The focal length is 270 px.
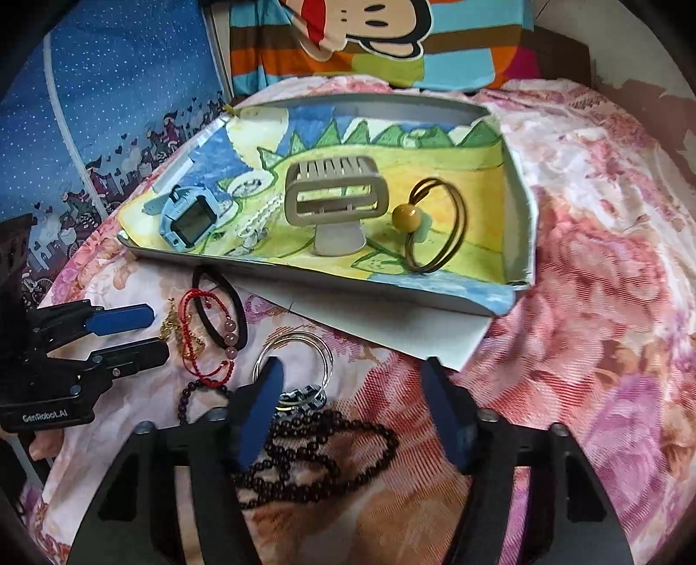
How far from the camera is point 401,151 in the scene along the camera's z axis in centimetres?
22.9

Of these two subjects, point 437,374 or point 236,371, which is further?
point 236,371

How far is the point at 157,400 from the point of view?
13.2cm

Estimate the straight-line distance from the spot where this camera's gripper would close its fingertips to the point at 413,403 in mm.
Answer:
39

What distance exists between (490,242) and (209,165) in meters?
0.310

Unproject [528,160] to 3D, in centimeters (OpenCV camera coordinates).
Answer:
(24.2, -18.0, 26.9)

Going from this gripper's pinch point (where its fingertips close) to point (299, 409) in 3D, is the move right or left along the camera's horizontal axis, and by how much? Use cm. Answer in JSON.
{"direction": "left", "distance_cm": 2.8}

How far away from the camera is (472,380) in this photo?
11.6 cm

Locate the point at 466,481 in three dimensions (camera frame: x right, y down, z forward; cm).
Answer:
(4.4, 7.1, 7.5)

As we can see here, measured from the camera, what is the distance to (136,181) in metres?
0.658

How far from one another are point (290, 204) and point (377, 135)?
0.551 feet

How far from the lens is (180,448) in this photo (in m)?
0.058

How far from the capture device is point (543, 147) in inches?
11.30

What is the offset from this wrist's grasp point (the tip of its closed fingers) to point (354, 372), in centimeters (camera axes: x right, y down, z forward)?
(0.1, 0.7, 1.4)

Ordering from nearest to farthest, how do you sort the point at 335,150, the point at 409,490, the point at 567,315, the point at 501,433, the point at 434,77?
the point at 501,433, the point at 409,490, the point at 567,315, the point at 335,150, the point at 434,77

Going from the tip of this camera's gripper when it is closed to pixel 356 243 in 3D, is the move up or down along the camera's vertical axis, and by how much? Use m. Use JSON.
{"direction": "up", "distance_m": 0.068}

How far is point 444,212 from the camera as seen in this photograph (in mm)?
178

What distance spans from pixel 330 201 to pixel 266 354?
0.102 meters

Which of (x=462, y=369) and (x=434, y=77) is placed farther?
(x=434, y=77)

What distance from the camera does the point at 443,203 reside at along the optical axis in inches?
7.22

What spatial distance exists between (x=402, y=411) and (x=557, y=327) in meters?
0.102

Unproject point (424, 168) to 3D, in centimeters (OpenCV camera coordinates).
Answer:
(6.5, -10.9, 20.9)

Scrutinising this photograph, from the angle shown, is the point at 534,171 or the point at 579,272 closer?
the point at 579,272

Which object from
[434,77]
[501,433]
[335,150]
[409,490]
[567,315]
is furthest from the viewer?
[434,77]

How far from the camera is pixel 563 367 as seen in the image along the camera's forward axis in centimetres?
9.1

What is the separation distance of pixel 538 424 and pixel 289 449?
0.389 ft

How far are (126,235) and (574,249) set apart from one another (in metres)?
0.394
